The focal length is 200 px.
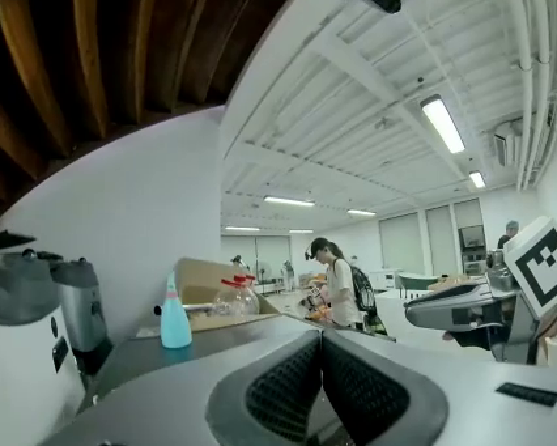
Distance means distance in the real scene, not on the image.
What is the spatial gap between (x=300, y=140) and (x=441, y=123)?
1748 millimetres

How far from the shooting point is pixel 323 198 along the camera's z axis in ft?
15.403

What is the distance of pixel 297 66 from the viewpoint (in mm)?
1478

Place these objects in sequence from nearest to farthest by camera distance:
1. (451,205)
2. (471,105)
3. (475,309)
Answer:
(475,309), (471,105), (451,205)

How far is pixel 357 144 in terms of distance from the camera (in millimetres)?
2628

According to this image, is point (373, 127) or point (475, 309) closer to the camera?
point (475, 309)

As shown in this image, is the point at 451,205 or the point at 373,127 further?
the point at 451,205

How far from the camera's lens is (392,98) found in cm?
145.6

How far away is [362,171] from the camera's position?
347.8cm

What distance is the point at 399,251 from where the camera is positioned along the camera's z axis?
4.558m

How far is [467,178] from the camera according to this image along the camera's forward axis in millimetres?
2989

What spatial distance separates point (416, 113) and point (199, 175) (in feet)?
7.581

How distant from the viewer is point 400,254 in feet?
14.851

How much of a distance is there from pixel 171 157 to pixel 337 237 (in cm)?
475.9

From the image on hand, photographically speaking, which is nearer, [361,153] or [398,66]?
[398,66]

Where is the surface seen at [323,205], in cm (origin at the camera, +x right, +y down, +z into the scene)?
(111.6, -43.6, 485.2)

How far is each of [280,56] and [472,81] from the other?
1886mm

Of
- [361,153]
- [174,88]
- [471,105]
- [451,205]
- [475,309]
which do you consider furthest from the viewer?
[451,205]

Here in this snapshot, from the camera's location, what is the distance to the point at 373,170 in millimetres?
3393

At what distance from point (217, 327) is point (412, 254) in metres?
5.254

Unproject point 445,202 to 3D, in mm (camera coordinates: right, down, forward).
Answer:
(4346, -631, 4058)

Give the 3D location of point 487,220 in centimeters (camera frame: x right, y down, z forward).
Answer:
(512.2, -15.3, 325.0)

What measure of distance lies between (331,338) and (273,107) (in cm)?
231.9
